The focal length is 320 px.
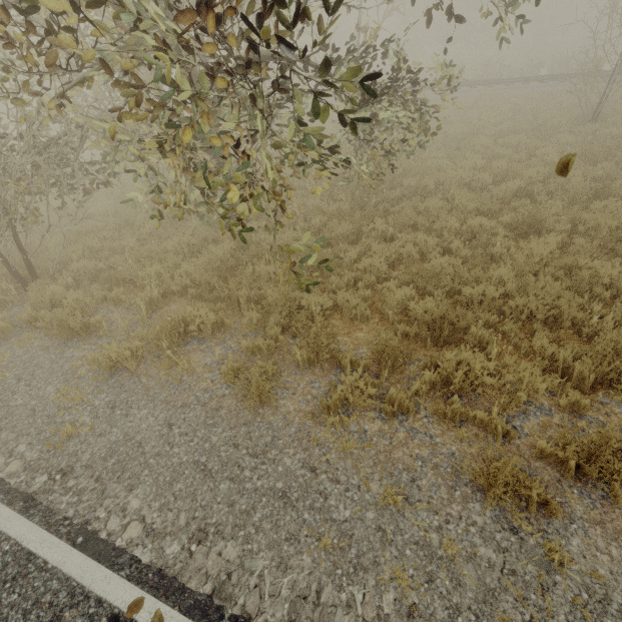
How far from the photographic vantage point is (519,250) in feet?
21.1

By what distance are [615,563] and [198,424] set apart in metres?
4.40

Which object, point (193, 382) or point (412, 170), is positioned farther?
point (412, 170)

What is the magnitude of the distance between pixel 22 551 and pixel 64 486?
0.67 meters

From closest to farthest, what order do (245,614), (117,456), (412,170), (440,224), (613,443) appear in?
(245,614), (613,443), (117,456), (440,224), (412,170)

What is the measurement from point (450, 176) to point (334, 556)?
9.89 m

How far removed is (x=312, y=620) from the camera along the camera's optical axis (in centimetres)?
266

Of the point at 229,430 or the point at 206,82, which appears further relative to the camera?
the point at 229,430

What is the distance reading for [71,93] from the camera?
6.04m

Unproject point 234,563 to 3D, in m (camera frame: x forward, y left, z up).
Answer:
(3.01, 0.72, -2.37)

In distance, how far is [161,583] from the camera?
9.45 feet

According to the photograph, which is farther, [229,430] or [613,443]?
[229,430]

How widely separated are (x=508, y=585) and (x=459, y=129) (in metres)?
15.3

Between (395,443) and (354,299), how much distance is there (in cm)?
240

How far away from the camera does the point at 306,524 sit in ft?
10.6

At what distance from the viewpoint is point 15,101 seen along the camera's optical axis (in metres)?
3.02

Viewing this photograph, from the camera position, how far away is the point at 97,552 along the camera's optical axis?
3086mm

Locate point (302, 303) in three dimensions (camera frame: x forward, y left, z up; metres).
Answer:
(5.47, 0.14, 0.12)

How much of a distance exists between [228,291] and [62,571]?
172 inches

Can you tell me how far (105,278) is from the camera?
22.7ft

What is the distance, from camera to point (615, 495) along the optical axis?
3.10 m

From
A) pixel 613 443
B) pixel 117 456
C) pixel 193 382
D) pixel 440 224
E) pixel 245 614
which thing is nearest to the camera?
pixel 245 614

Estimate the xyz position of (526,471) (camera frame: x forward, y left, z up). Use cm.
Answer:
(342, -228, -170)
